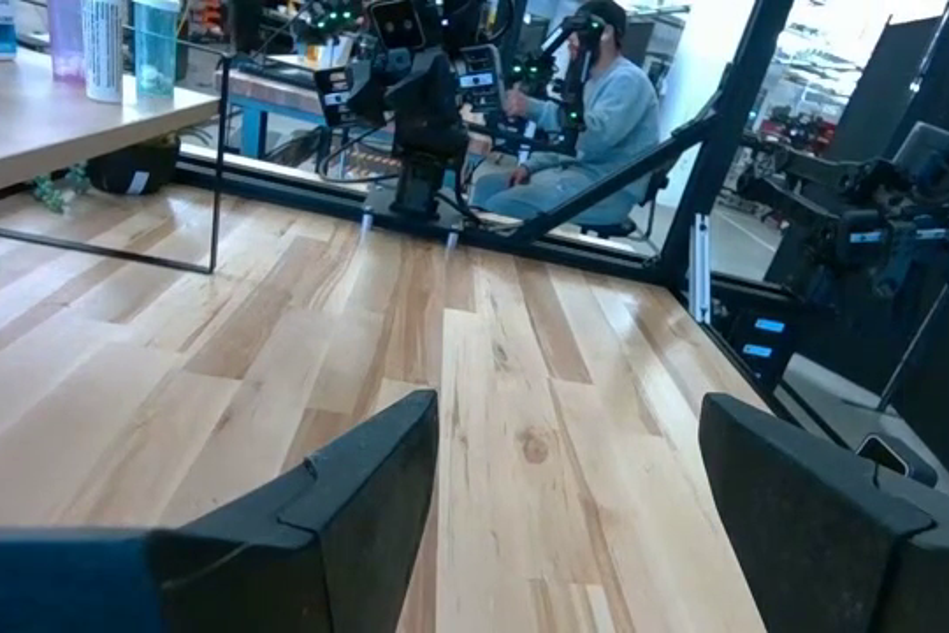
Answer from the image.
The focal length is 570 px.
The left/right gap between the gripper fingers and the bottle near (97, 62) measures 26 cm to the left.
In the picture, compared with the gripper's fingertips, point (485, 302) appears higher.
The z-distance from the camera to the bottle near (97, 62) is 32 cm.
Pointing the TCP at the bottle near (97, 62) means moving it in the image up.
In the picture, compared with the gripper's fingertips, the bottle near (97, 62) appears higher.
